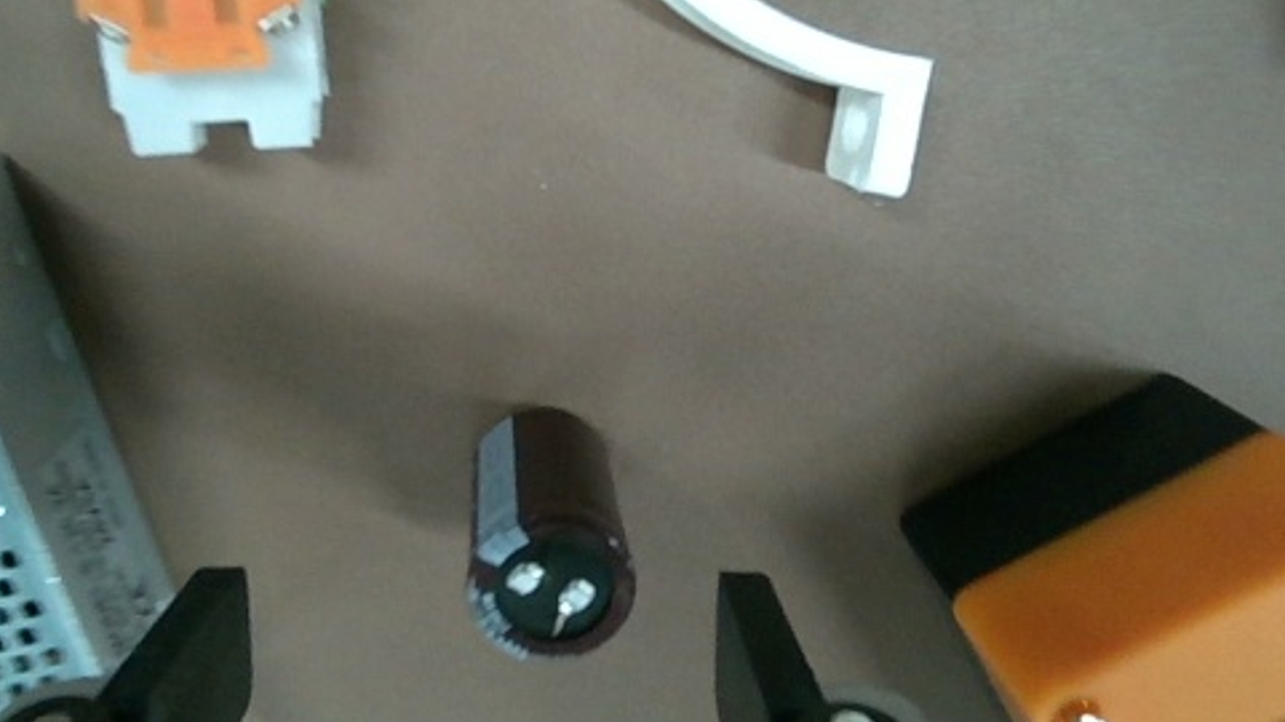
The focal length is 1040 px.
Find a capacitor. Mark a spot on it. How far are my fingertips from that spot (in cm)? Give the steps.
Where the fingertips would meet: at (480, 649), depth ≈ 16.4 cm
Capacitor: at (551, 581), depth ≈ 17.4 cm
Forward = object depth - fingertip depth = 17.4 - 16.4 = 1.0 cm
Right of the fingertips ≈ 1.1 cm
Down from the fingertips ≈ -0.8 cm
Straight-line distance = sqrt(forward^2 + right^2 + down^2) = sqrt(1.0^2 + 1.1^2 + (-0.8)^2) = 1.7 cm
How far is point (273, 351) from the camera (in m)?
0.214
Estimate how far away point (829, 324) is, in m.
0.219
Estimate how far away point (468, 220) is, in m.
0.209
